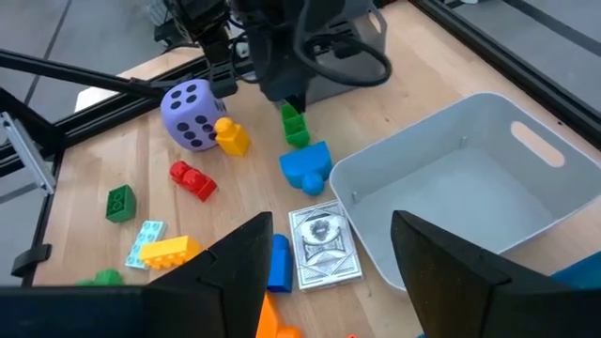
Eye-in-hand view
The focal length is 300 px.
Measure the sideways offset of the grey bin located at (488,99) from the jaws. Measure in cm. right: 17.9
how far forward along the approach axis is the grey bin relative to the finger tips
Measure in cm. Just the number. 21.6
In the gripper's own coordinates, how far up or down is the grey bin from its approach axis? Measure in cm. up: 1.6
